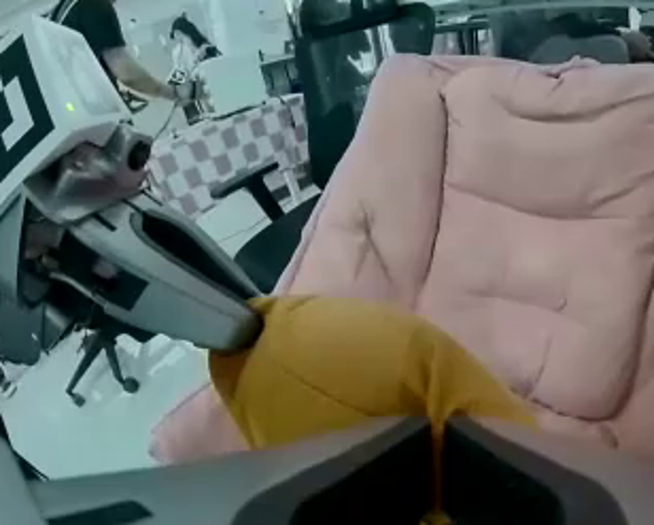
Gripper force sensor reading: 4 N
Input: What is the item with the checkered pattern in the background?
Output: A checkered tablecloth.
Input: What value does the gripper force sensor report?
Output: The gripper force sensor reports 4 N.
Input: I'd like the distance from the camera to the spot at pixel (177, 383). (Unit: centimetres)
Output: It's 140.1 cm away.
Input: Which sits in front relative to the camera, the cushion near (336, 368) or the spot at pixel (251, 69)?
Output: It looks like the cushion near (336, 368) is nearer.
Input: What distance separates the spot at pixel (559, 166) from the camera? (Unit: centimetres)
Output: Maybe 33.6 cm.
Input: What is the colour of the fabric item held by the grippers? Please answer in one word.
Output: Yellow
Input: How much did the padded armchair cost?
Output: The price of the armchair cannot be determined from the photo.
